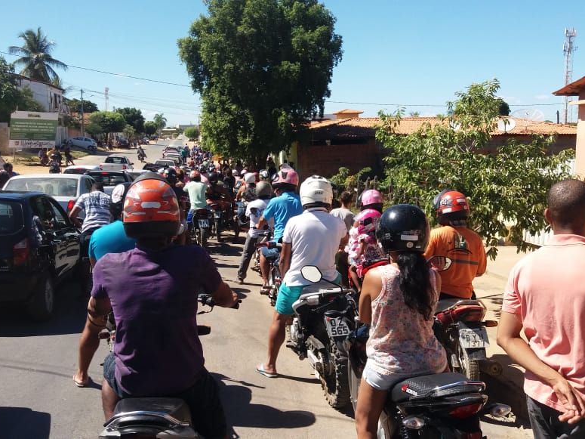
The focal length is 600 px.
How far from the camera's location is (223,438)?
9.74ft

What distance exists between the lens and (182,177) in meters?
14.9

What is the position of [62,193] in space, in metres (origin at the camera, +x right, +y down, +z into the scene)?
(-4.62, -0.53, 11.88)

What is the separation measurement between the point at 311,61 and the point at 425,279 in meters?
24.3

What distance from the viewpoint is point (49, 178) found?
11.9 m

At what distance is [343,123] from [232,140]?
825 cm

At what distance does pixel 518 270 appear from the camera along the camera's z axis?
285cm

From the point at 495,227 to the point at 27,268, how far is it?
5381 millimetres

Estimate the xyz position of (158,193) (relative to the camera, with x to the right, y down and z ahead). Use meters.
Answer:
(-0.67, -0.13, 2.99)

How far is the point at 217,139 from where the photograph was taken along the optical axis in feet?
91.0

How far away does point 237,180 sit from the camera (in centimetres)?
2250

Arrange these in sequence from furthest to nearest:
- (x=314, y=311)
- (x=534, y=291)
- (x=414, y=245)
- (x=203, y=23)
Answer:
(x=203, y=23) → (x=314, y=311) → (x=414, y=245) → (x=534, y=291)

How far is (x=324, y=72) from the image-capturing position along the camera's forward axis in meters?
26.6

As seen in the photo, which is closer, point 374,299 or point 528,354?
point 528,354

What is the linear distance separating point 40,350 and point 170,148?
46989mm

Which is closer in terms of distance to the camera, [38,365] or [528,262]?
[528,262]

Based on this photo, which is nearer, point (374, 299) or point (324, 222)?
point (374, 299)

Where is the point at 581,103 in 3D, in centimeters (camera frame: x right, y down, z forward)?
(530, -214, 1143)

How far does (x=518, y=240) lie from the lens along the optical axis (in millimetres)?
7328

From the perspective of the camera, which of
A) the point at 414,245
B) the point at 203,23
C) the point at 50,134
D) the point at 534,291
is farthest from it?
the point at 50,134

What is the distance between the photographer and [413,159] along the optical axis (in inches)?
284

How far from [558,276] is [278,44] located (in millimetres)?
25048

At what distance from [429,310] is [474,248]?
2080mm
